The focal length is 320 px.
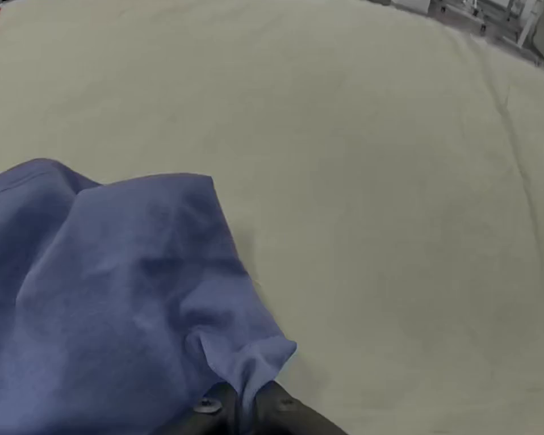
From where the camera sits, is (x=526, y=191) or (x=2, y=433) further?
(x=526, y=191)

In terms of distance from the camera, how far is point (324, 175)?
169mm

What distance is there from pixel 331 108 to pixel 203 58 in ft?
0.386

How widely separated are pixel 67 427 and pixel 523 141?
354mm

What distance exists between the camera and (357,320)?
0.123 m

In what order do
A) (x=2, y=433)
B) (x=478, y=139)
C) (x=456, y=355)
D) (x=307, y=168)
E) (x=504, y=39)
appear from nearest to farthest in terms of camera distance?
(x=2, y=433)
(x=456, y=355)
(x=307, y=168)
(x=478, y=139)
(x=504, y=39)

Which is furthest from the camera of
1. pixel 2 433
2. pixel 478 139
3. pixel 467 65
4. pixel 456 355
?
pixel 467 65

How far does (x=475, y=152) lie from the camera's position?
201 millimetres

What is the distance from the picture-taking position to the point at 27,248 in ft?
0.354

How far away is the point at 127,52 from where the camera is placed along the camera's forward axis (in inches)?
9.97

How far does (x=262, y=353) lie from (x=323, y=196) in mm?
85

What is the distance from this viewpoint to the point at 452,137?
0.682 feet

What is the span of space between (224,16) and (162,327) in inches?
13.46

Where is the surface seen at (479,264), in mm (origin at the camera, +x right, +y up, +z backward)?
(107, -22, -144)

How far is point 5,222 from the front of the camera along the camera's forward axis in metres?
0.104

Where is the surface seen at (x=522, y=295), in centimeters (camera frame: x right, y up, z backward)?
(13.3, -3.8, -13.5)

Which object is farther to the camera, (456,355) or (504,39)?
(504,39)

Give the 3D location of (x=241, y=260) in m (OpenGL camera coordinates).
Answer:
(-0.013, -0.018, -0.135)

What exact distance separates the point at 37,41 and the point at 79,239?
0.368 metres

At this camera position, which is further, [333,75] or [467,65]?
[467,65]

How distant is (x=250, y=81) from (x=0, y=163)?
18.4cm

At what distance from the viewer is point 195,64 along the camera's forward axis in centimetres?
23.8

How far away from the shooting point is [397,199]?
0.539 ft
